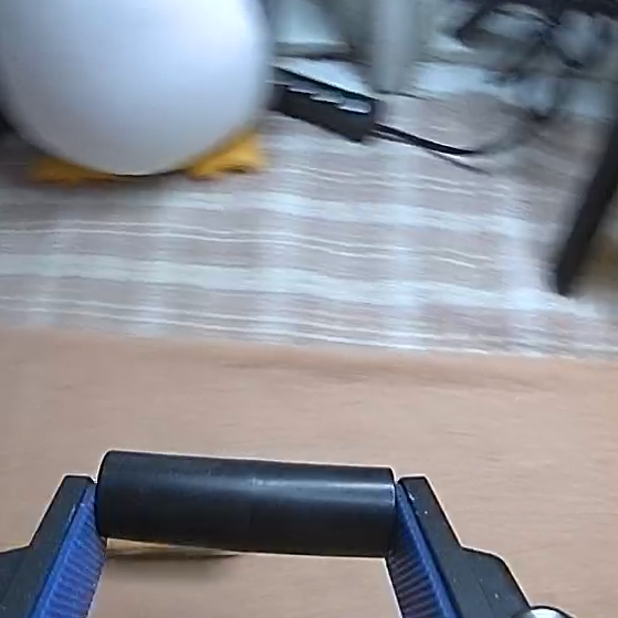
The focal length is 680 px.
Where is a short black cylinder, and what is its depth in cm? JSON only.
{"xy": [245, 509], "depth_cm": 11.3}
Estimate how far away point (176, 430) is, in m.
0.234
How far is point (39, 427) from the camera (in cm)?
24.0
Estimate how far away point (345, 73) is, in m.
0.328
